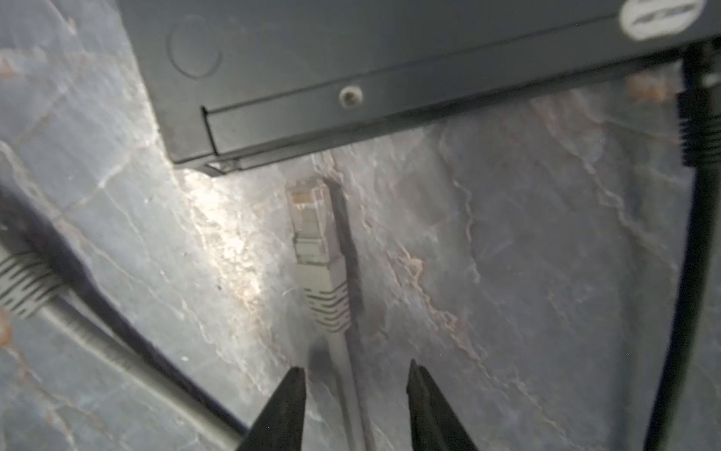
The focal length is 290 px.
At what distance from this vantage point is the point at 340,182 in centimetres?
9.3

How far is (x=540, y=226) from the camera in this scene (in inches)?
4.03

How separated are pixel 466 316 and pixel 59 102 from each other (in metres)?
0.141

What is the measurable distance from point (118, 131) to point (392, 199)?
84 millimetres

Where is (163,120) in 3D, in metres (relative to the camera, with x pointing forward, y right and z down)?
(0.063, -0.043, -0.022)

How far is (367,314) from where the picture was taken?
104 millimetres

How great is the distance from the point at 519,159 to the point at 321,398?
0.104 metres

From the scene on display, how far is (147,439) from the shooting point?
4.18 inches

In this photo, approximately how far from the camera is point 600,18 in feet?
0.219

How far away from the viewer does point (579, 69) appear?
0.229 ft

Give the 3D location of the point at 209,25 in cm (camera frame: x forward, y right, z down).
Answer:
(6.0, -3.1, -3.9)

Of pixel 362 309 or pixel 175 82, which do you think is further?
pixel 362 309

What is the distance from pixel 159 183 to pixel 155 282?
1.20 inches

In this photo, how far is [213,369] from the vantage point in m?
0.103

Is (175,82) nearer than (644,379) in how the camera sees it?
Yes

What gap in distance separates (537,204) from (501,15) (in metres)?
0.059

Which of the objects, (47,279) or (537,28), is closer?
(537,28)

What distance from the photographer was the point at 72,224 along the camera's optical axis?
0.291 ft

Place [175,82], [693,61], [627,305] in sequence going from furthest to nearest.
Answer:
[627,305] → [693,61] → [175,82]

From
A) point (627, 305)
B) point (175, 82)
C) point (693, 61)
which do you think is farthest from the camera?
point (627, 305)

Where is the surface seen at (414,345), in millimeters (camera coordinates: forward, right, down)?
(108, 19, 40)

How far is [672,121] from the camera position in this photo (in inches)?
3.89
